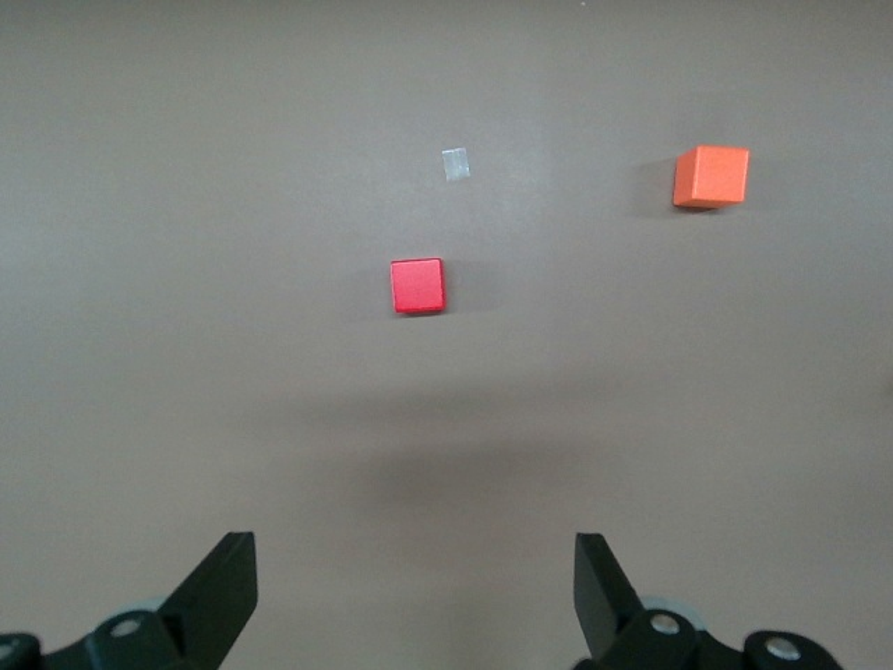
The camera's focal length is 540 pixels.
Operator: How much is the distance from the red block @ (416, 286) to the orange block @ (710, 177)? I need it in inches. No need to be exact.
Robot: ~11 inches
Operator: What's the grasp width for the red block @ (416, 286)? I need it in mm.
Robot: ~53 millimeters
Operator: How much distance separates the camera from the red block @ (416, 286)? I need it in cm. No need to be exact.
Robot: ~51 centimeters
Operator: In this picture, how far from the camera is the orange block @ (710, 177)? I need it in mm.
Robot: ~494 millimeters
